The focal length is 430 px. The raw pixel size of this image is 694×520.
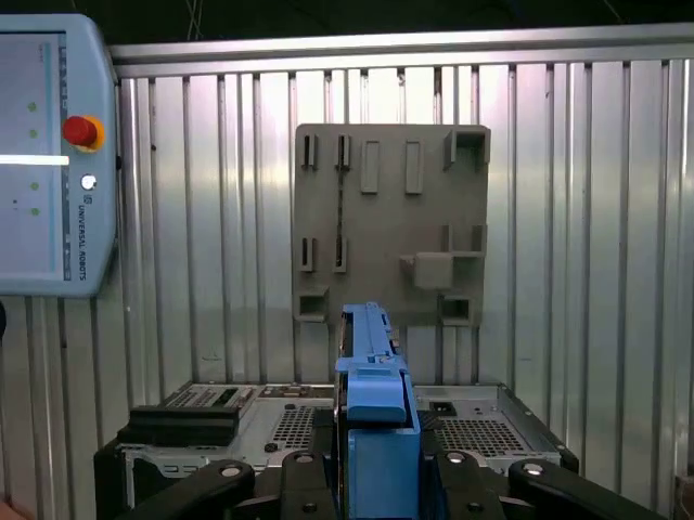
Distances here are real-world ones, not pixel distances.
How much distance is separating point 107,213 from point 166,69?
0.175 meters

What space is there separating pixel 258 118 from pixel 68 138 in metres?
0.193

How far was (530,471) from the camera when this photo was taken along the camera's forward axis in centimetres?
10.8

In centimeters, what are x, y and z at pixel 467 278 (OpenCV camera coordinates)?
(13.4, 1.5, 46.8)

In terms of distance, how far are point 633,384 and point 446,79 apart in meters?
0.394

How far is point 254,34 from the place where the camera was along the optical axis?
50.95 inches

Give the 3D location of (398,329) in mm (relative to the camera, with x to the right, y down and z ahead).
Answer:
(60, 72, 474)

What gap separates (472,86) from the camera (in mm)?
468

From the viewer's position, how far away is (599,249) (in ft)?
1.528

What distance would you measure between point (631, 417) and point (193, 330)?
50.3 centimetres

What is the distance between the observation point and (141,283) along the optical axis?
1.631 feet

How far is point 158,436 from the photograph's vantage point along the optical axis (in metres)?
0.341

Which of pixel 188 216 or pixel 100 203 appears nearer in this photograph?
pixel 100 203

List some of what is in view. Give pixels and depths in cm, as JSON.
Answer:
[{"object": "tray", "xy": [392, 218], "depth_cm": 46.8}, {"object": "disk", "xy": [375, 367], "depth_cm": 14.9}, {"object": "teach pendant", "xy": [45, 163], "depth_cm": 45.8}]

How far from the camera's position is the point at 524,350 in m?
0.475

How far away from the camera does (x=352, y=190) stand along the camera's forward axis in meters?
0.468
